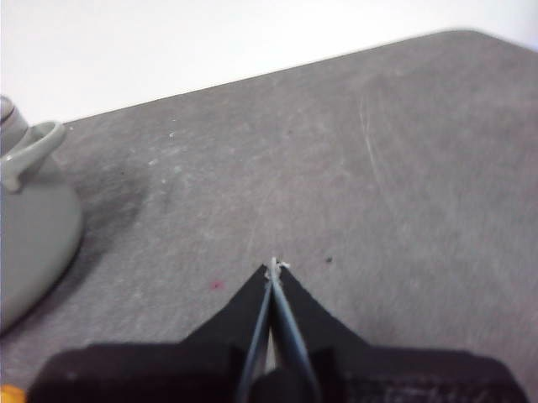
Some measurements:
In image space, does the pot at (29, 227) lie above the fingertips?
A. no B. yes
B

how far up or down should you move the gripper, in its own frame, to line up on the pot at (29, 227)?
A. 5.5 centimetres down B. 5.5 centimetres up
A

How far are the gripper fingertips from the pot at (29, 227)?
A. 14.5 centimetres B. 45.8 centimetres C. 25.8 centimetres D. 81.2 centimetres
C

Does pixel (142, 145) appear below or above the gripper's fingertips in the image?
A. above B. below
A

